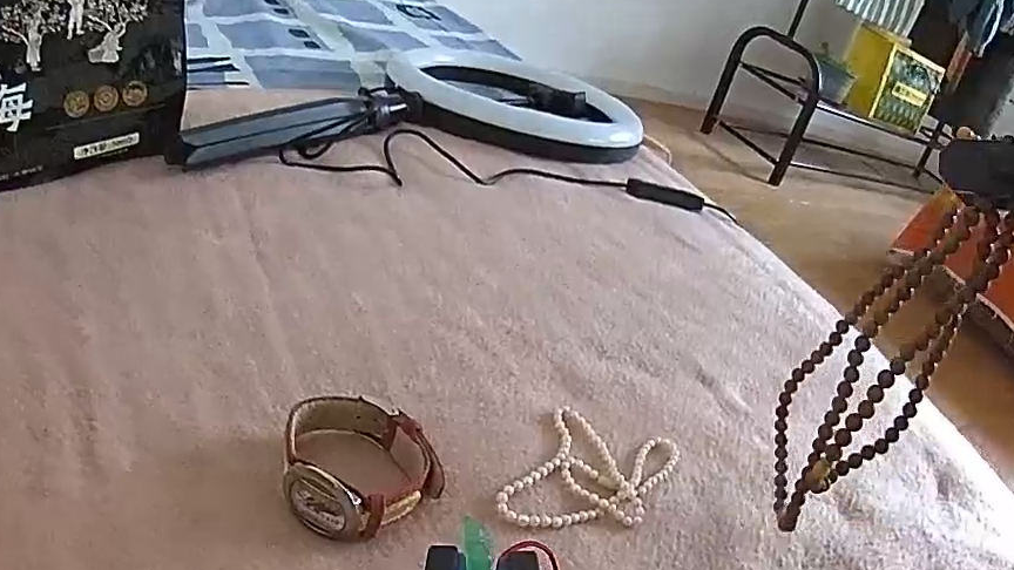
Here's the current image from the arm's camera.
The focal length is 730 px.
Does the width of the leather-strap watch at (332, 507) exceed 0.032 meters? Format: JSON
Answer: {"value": true}
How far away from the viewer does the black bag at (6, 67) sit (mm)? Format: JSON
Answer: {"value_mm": 331}
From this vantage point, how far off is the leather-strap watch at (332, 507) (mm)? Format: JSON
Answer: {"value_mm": 250}
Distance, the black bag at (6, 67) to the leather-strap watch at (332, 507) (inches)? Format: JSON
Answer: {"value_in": 13.1}
